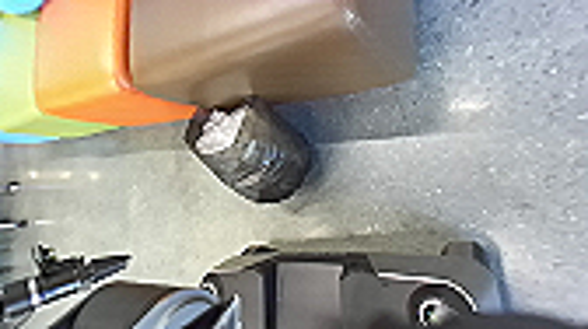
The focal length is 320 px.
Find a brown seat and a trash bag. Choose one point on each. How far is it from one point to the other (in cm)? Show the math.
Brown seat: at (271, 43), depth ~ 53.5 cm
Trash bag: at (267, 166), depth ~ 78.6 cm
Gap across the image ~ 21.1 cm
Depth gap = 78.6 - 53.5 = 25.1 cm
Total distance = sqrt(gap across the image**2 + depth gap**2) = sqrt(21.1**2 + 25.1**2) = 32.8 cm
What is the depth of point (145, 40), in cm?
72.0
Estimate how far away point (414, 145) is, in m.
0.794
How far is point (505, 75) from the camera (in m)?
0.694
